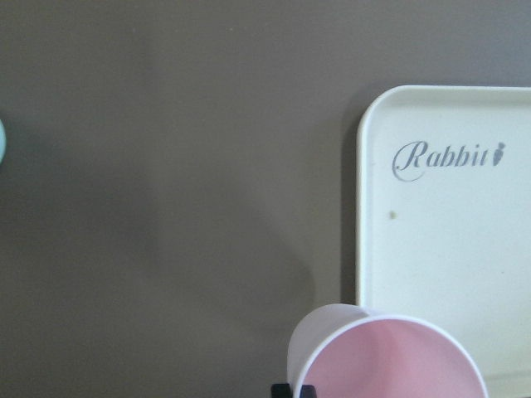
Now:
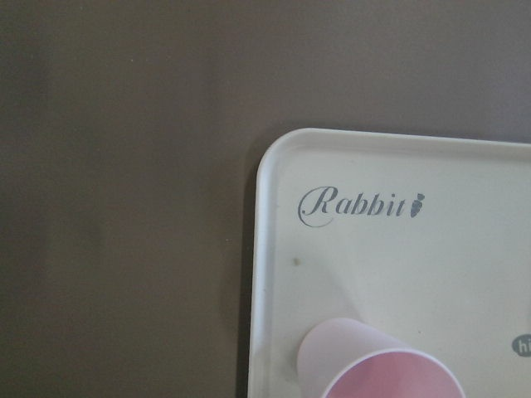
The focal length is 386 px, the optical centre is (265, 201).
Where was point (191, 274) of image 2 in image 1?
[297, 233]
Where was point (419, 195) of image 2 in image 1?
[500, 144]
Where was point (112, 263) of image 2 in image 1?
[224, 228]
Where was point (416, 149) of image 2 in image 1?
[497, 100]
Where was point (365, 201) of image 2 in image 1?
[452, 153]
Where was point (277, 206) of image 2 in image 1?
[373, 164]
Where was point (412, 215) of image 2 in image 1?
[495, 164]
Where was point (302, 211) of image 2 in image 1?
[396, 167]
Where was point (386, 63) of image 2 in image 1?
[466, 17]
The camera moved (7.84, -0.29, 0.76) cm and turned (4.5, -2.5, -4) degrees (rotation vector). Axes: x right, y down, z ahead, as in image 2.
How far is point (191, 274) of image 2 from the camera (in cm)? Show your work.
Same point in image 1: (297, 233)
Lens distortion: small
Without the rotation = (297, 233) rotated by (-4.5, 2.5, 4) degrees = (311, 267)
Parallax in x = 311 - 191 = 120 px
Pixels from centre = 311 - 265 = 46 px
Depth = (focal length * move right - pixels from centre * move ahead) / parallax = (386 * 7.84 - 46 * 0.76) / 120 = (3026.24 - 34.96) / 120 = 2991.28 / 120 = 24.9 cm
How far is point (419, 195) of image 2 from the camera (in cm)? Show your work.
Same point in image 1: (500, 144)
Lens distortion: small
Without the rotation = (500, 144) rotated by (-4.5, 2.5, 4) degrees = (524, 191)
Parallax in x = 524 - 419 = 105 px
Pixels from centre = 524 - 265 = 259 px
Depth = (focal length * move right - pixels from centre * move ahead) / parallax = (386 * 7.84 - 259 * 0.76) / 105 = (3026.24 - 196.84) / 105 = 2829.4 / 105 = 26.9 cm
